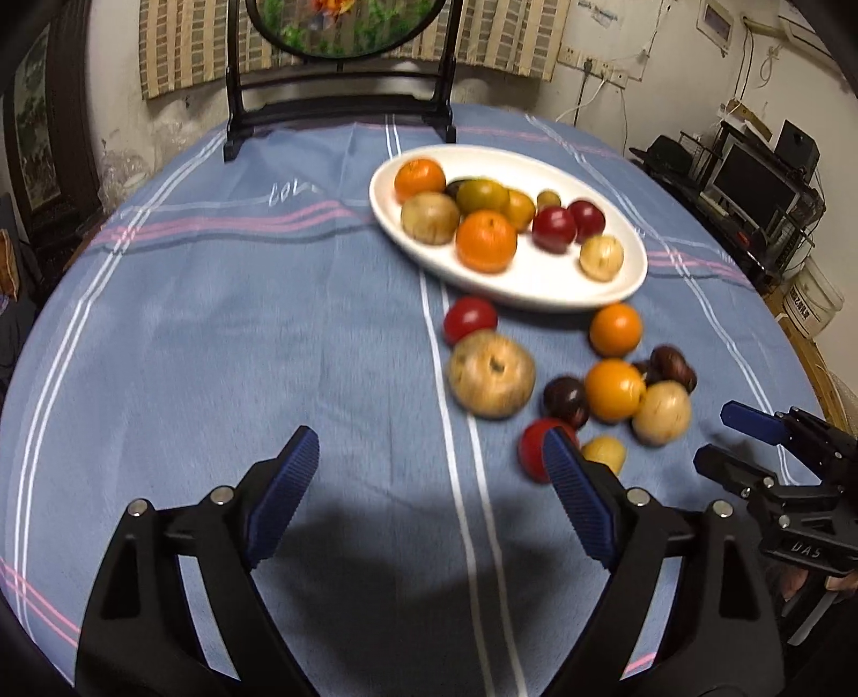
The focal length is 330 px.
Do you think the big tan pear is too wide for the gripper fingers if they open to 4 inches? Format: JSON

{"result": false}

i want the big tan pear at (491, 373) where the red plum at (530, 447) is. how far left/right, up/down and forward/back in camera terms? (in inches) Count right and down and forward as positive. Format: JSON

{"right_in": 0.7, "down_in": 1.3, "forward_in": -0.5}

